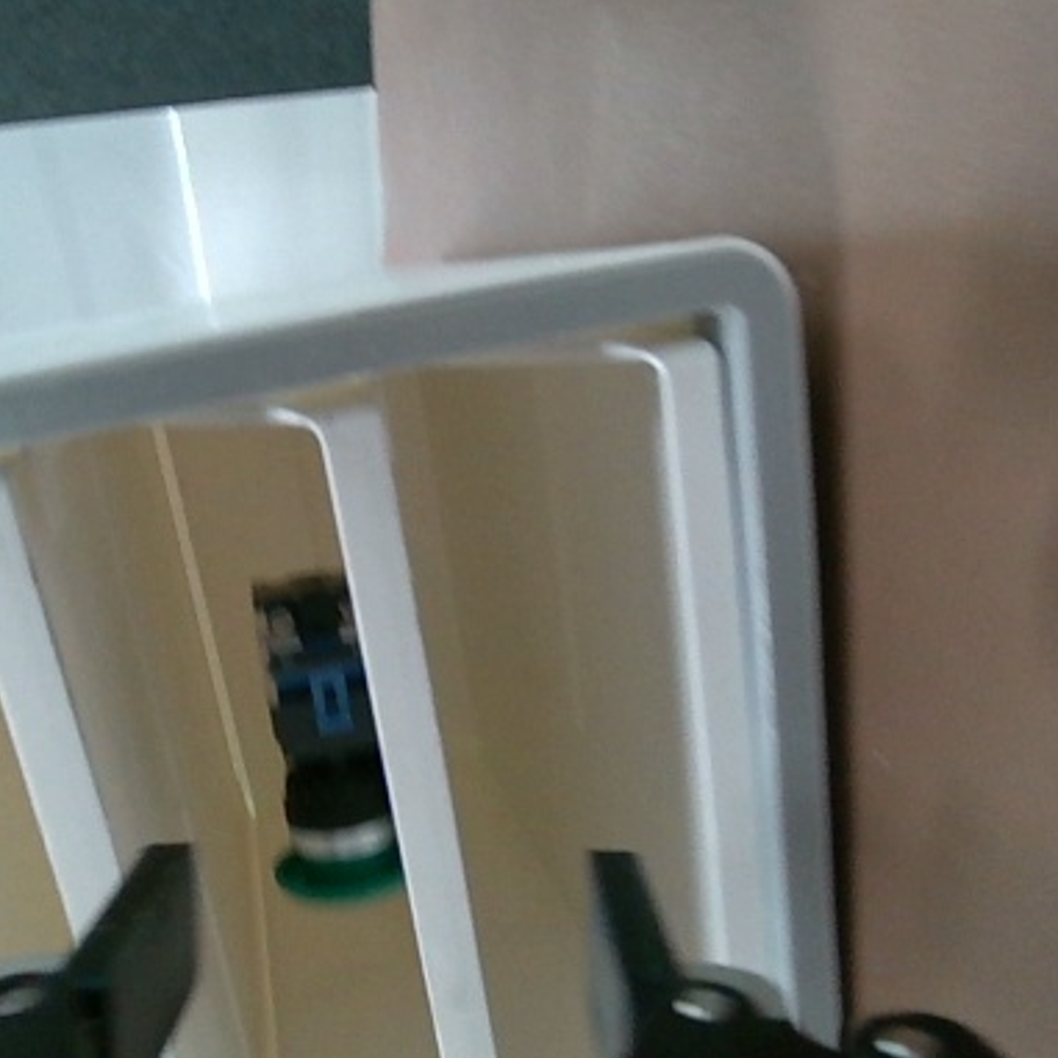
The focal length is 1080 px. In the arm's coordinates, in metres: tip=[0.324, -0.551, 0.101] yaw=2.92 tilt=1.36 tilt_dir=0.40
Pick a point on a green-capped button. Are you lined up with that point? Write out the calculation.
Green-capped button: pixel (326, 795)
Spot straight below the gripper: (991, 778)
Error right in the picture: about -0.069 m
Error up in the picture: about -0.053 m
Picture right, in the arm's axes = (cos(yaw), sin(yaw)) = (cos(2.92), sin(2.92)) = (-0.976, 0.220)
Picture up, in the arm's axes = (-sin(yaw), cos(yaw)) = (-0.220, -0.976)
Move = error right * picture right + error up * picture up = -0.069 * (-0.976, 0.220) + (-0.053) * (-0.220, -0.976) = (0.079, 0.037) m
New position = tip + move = (0.324, -0.551) + (0.079, 0.037) = (0.403, -0.514) m
Distance to move = sqrt(0.079^2 + 0.037^2) = 0.087 m
Lined up (within 0.02 m)? 0.087 >= 0.02, so no
